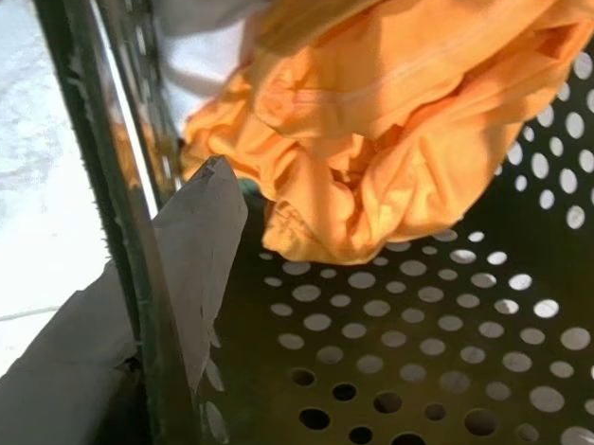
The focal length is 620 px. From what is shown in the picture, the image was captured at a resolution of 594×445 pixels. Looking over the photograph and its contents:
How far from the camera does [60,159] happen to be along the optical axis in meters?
0.426

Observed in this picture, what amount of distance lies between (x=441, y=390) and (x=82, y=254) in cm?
27.3

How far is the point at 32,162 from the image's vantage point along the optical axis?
422mm

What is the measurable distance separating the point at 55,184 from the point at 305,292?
0.595ft

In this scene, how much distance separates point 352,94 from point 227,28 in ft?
0.220

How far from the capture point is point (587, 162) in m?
0.313

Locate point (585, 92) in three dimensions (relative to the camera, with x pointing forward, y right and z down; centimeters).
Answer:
(30.8, 15.3, -7.1)

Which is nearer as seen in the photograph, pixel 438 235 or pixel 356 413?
pixel 356 413

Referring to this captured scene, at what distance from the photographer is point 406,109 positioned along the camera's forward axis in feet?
0.905

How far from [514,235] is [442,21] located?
0.549 ft

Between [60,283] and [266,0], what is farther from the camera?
[60,283]

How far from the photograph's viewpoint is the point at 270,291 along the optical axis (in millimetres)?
376

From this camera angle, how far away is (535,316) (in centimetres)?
31.9

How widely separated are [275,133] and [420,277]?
12.9 centimetres

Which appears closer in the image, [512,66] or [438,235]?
[512,66]

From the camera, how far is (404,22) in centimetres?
25.3

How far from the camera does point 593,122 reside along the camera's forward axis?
305mm

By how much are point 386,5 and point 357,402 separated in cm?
18.0

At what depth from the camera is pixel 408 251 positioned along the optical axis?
0.391 metres

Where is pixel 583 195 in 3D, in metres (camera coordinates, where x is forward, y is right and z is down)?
(0.318, 0.156, -0.016)

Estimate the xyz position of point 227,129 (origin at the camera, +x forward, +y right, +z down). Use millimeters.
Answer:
(314, -33, -46)
